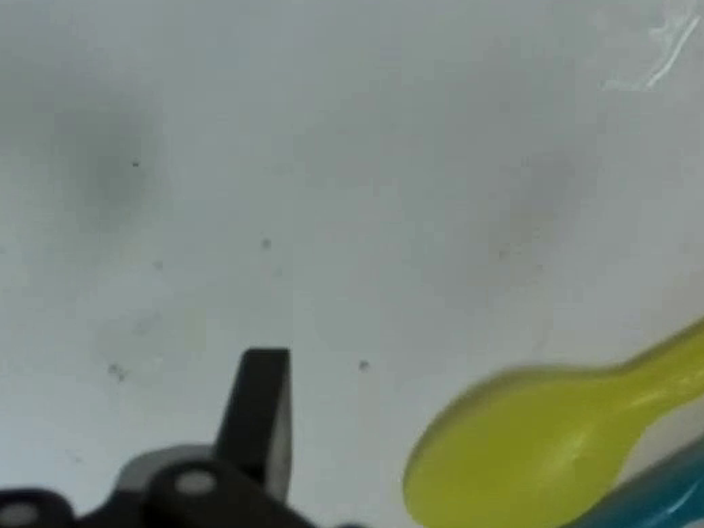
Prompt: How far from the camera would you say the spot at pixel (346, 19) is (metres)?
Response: Approx. 0.195 m

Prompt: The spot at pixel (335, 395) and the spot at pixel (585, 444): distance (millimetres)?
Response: Approx. 57 mm

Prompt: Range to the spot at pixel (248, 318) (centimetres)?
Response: Approx. 20.9 cm

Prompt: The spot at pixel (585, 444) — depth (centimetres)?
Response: Approx. 21.9 cm

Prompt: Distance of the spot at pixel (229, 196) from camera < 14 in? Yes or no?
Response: Yes

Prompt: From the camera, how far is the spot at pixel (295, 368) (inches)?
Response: Approx. 8.4 in

